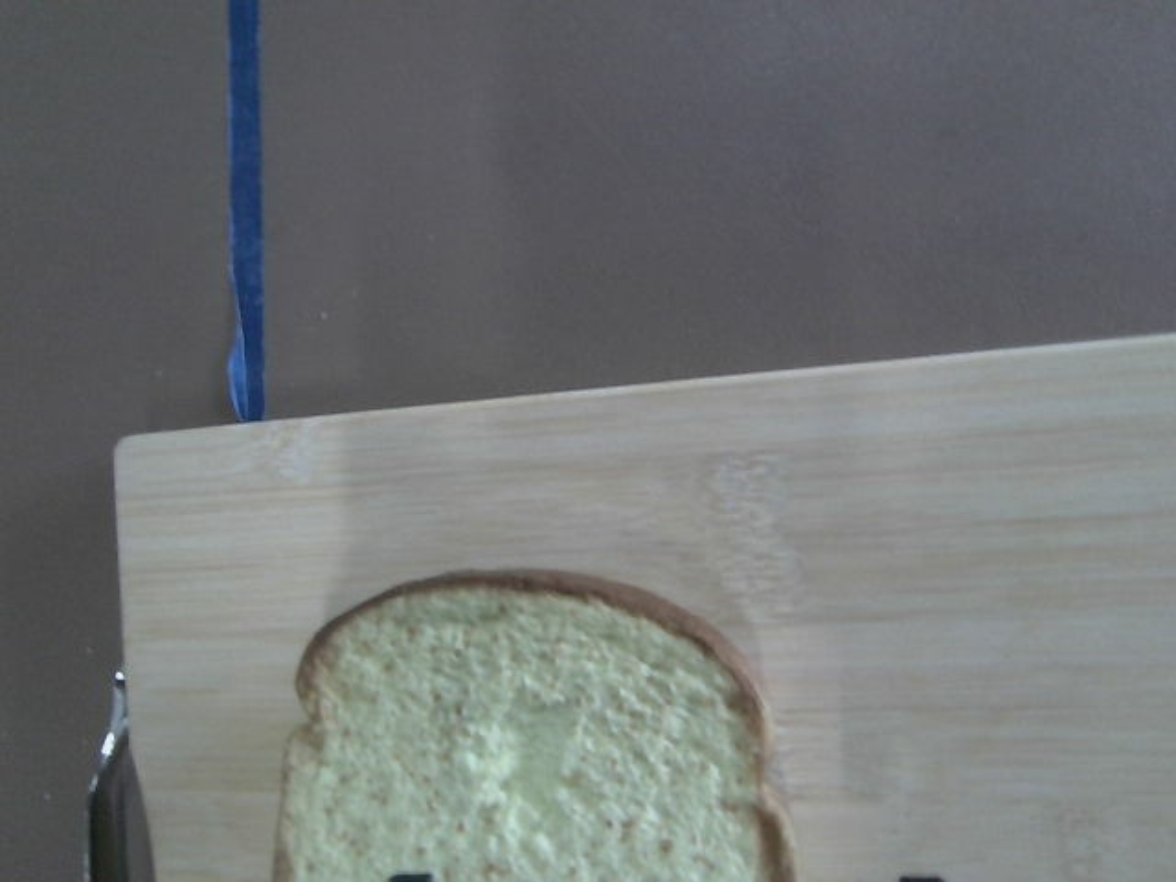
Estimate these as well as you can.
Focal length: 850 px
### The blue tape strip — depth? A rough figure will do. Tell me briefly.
23cm, roughly.

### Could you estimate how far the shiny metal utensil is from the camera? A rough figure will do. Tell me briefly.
About 23cm from the camera.

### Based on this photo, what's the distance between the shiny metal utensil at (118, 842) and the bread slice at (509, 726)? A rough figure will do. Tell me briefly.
Approximately 13cm.

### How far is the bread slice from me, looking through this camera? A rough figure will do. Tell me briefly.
I'd estimate 18cm.

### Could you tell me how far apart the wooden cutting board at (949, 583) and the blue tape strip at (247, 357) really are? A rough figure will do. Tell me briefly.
Somewhere around 19cm.

